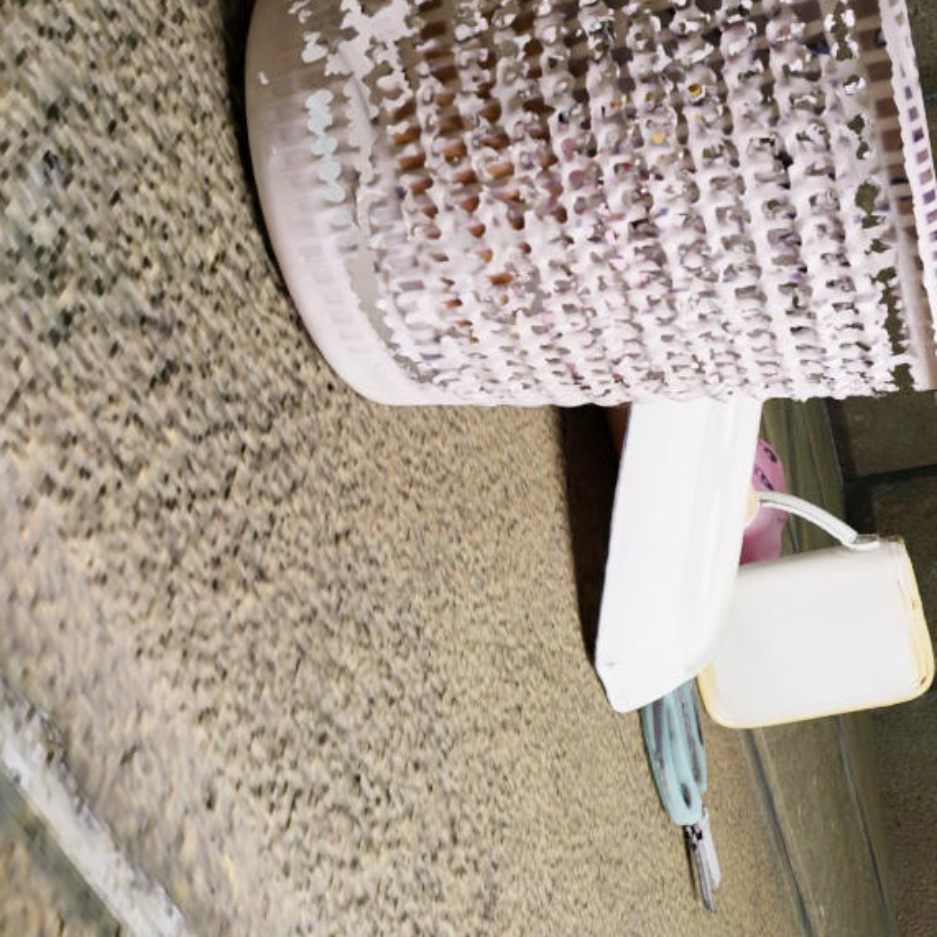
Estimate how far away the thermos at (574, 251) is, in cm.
74.6
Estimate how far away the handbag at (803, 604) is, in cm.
104.5
